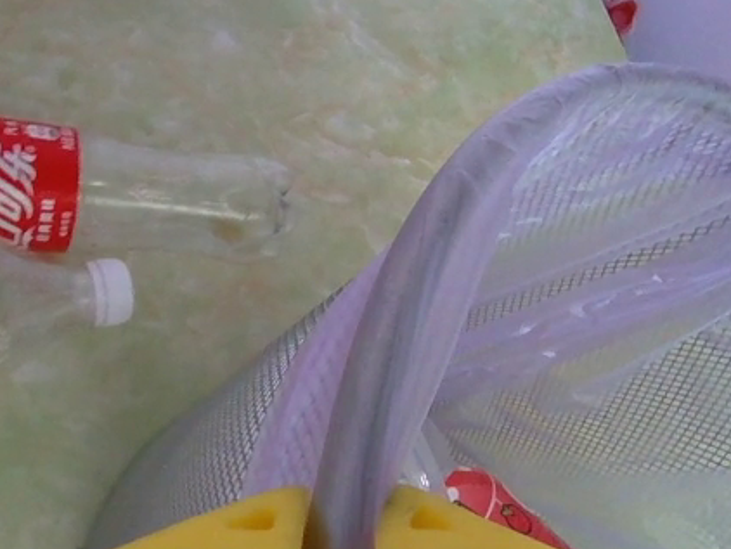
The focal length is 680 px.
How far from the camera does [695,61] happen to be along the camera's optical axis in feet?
2.412

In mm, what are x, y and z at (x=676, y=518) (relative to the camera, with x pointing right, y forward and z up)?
(122, 274, -96)

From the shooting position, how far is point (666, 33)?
0.754 m

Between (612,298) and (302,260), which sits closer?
(612,298)

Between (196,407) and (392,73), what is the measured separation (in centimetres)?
30.2

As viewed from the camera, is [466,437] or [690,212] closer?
[690,212]

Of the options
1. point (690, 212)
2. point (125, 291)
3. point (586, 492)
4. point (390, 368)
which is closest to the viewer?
point (390, 368)

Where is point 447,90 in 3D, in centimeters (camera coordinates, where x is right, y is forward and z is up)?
(6.6, 55.2, 14.9)

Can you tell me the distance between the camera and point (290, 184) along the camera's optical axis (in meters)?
0.439

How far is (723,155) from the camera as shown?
19.2 centimetres

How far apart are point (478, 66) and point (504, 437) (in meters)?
0.388

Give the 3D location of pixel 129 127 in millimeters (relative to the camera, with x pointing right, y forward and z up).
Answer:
(-139, 392, 87)

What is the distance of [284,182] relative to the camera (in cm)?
43.3

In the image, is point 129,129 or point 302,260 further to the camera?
point 302,260

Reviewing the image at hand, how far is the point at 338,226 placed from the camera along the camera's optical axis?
1.476 ft

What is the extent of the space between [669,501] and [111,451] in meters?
0.251

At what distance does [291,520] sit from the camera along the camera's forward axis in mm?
80

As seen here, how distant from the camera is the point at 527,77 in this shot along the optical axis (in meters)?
0.616

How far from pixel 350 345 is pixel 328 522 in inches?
1.09

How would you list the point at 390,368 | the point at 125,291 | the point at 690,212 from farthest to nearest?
1. the point at 125,291
2. the point at 690,212
3. the point at 390,368

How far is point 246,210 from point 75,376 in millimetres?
140

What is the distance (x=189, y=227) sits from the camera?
0.391m

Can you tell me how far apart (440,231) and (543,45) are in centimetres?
60.2
